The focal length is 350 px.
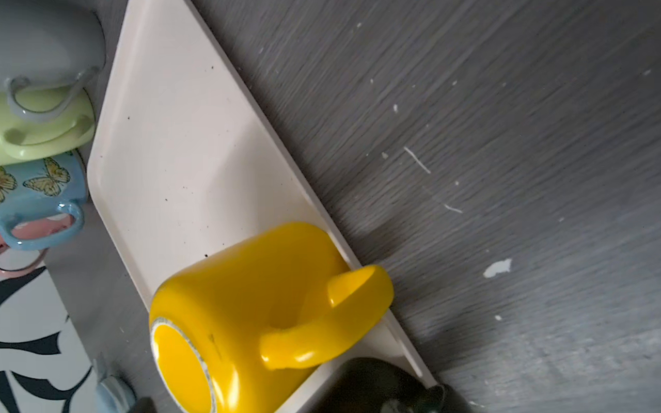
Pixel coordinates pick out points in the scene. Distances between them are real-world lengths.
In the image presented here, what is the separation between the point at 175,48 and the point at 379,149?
174 millimetres

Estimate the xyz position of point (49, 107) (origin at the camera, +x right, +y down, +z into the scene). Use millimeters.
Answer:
(-258, -86, 283)

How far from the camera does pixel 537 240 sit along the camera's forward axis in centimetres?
15.7

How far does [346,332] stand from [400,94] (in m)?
0.10

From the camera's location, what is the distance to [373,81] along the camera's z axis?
177 millimetres

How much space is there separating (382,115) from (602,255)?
9.9 cm

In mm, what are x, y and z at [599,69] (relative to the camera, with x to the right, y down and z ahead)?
(87, -42, 136)

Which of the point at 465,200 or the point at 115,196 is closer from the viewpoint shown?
the point at 465,200

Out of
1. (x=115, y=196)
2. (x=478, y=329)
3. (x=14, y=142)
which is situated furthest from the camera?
(x=115, y=196)

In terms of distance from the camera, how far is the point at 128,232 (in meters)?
0.36

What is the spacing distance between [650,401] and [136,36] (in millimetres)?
358

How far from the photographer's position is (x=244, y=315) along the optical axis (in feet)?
0.46

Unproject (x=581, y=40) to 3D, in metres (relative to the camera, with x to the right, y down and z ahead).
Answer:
(0.082, -0.052, 0.137)

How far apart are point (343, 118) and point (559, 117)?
0.09 m

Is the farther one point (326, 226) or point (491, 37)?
point (326, 226)

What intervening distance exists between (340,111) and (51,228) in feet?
1.48

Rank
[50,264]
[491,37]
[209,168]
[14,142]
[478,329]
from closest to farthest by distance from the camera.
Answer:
[491,37], [478,329], [209,168], [14,142], [50,264]

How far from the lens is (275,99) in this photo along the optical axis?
0.21 m

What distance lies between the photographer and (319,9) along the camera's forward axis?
0.18m

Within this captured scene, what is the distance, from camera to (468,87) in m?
0.16

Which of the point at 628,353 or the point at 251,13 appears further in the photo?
the point at 251,13

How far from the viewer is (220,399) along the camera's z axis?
0.14m

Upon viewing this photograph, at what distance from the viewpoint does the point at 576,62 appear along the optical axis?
5.46 inches
